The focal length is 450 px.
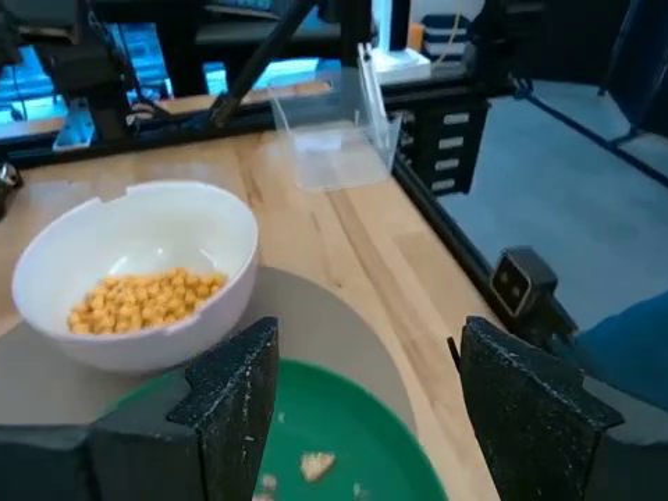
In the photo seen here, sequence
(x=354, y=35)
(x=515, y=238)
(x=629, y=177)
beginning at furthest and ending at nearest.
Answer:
1. (x=629, y=177)
2. (x=515, y=238)
3. (x=354, y=35)

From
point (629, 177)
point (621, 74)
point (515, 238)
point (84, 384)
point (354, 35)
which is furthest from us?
point (621, 74)

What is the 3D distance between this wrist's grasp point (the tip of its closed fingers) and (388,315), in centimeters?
30.6

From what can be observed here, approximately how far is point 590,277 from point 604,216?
0.425 metres

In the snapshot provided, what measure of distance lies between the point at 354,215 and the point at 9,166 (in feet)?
1.407

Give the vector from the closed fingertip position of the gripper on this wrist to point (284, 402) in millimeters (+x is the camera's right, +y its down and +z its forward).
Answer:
(-43, 90, 215)

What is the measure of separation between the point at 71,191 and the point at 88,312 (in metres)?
0.281

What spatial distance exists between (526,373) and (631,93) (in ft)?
10.262

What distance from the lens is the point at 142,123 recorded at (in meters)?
0.669

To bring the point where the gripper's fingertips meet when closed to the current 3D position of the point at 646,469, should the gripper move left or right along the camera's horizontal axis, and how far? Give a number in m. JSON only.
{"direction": "right", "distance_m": 0.028}

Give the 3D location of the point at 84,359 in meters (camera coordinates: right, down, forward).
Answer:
(-0.174, 0.076, 0.305)

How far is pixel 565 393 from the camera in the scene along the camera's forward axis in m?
0.068

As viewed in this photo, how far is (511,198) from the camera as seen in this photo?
2.027m

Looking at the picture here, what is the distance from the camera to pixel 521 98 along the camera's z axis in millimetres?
2733

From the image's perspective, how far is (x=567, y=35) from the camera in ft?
9.087

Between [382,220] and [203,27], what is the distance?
63.7cm

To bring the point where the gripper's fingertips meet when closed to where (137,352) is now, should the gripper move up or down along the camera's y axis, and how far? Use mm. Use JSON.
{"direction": "down", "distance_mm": 48}

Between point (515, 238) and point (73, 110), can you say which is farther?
point (515, 238)

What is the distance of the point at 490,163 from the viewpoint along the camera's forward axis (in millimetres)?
2250

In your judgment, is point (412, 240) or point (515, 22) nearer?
point (412, 240)

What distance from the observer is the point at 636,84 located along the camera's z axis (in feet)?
8.261

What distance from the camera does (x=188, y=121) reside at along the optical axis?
2.217ft

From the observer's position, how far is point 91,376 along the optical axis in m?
0.361

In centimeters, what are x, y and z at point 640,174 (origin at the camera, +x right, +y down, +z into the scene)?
(146.1, -36.1, 216.9)

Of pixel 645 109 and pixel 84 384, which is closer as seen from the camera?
pixel 84 384

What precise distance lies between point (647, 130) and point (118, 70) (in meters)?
2.727

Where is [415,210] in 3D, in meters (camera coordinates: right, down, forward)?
(0.095, -0.046, 0.534)
